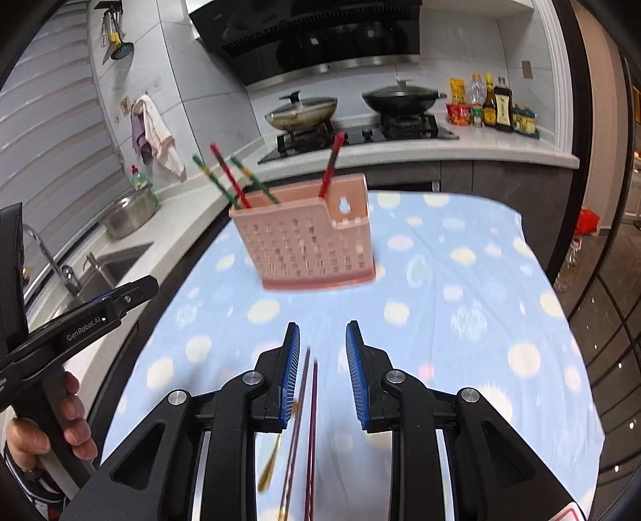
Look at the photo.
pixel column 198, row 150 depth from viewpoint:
757 millimeters
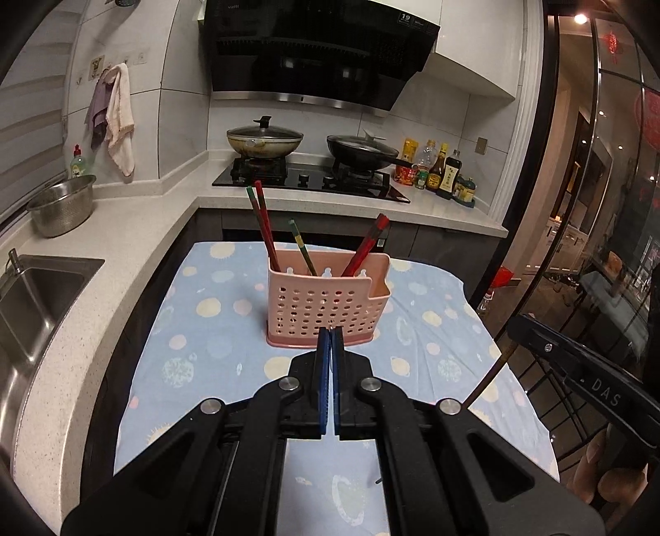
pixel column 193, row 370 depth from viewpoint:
311 millimeters
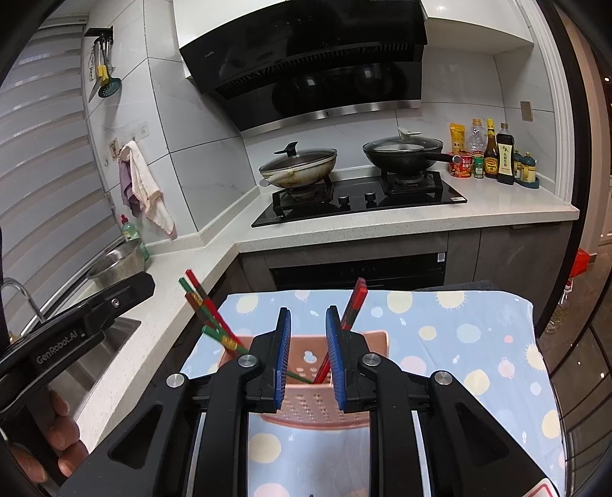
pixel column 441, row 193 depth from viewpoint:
719 millimeters
